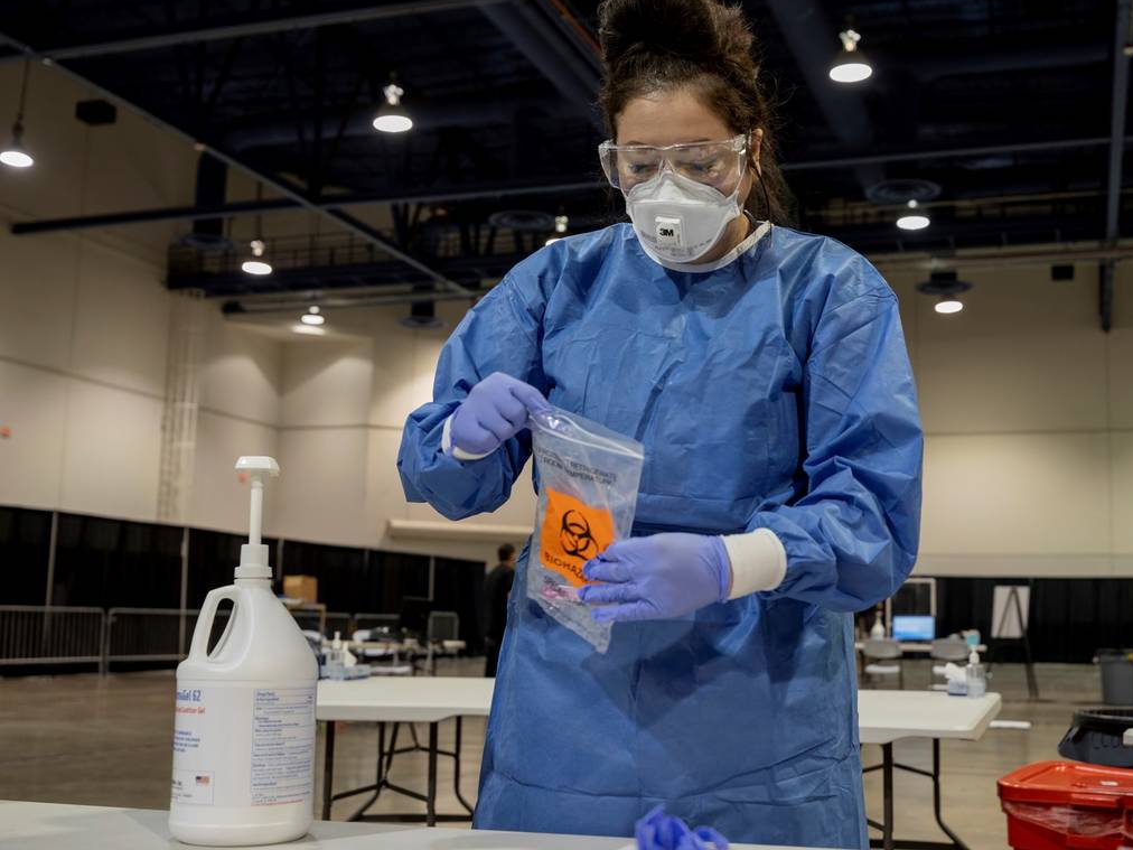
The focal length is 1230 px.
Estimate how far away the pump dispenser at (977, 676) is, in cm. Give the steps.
Endpoints: (974, 648), (977, 697)
True size: about 18.7 cm
Size in the image = sqrt((977 - 974)^2 + (697 - 648)^2) = 49 px
Depth = focal length * true size / size in the image = 1230 * 18.7 / 49 = 469.4 cm
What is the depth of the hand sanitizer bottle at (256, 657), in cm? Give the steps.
Endpoints: (254, 456), (239, 847)
True size: about 35.6 cm
Size in the image = sqrt((254 - 239)^2 + (847 - 456)^2) = 391 px
Depth = focal length * true size / size in the image = 1230 * 35.6 / 391 = 112.0 cm
